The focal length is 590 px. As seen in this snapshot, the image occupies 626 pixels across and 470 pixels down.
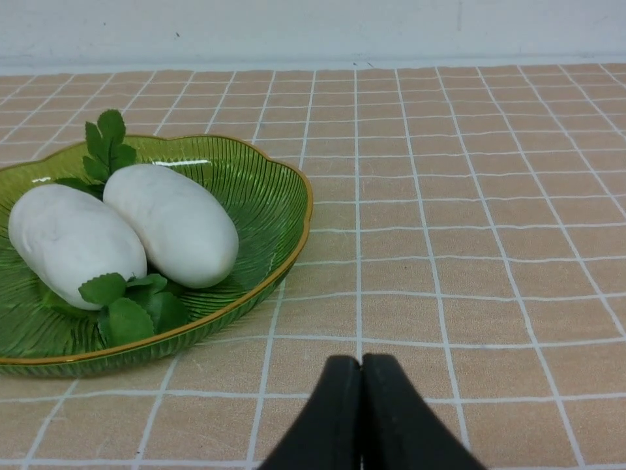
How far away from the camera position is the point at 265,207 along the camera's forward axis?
43.0 cm

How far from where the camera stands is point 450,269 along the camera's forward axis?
383mm

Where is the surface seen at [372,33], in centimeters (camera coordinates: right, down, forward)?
(7.2, -24.3, 71.9)

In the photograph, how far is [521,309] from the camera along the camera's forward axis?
0.347 metres

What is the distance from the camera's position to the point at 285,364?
1.037 ft

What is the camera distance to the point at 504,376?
0.993ft

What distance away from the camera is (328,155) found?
1.750 feet

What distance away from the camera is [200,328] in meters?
0.306

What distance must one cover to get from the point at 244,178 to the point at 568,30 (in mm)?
482

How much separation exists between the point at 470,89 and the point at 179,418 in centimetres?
50.1

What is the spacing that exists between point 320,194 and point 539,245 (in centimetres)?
17.2

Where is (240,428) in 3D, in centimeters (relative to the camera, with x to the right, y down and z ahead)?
(-3.4, 9.2, 28.2)

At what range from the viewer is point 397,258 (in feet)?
1.298

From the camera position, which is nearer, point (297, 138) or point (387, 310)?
point (387, 310)

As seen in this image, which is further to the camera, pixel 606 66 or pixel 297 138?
pixel 606 66

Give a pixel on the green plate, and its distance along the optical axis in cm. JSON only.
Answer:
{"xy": [264, 196], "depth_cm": 43.8}

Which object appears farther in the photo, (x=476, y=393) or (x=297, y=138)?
(x=297, y=138)

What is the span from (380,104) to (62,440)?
457mm
